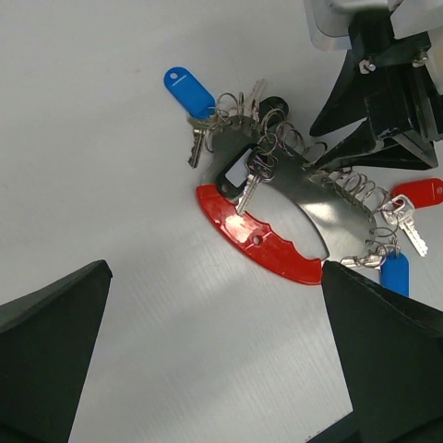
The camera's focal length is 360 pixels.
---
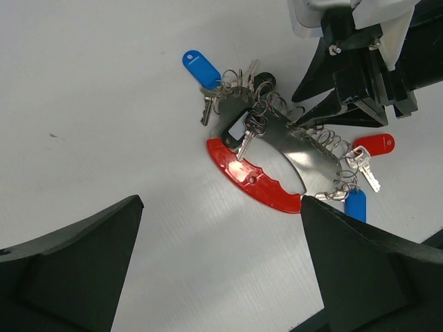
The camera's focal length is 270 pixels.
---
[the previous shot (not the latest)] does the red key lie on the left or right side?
Right

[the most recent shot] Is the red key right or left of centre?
Right

